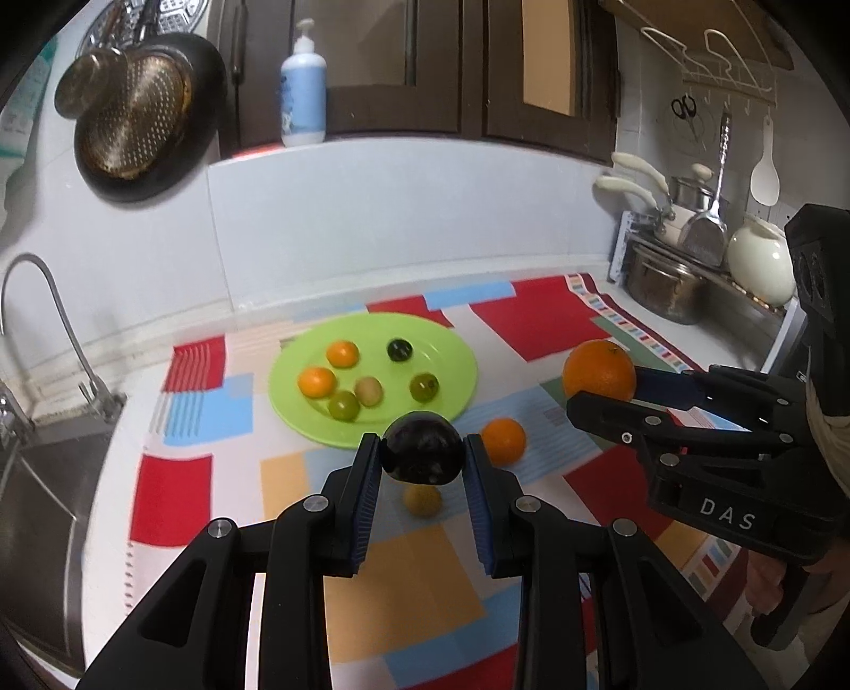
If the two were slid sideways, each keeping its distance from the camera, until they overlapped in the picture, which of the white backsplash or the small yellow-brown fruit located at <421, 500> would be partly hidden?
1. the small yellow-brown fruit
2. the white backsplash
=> 2
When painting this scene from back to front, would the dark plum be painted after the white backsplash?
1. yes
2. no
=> 1
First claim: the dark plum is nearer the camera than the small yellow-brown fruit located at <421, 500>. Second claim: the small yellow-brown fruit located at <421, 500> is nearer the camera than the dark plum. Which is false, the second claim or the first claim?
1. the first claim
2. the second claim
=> 2
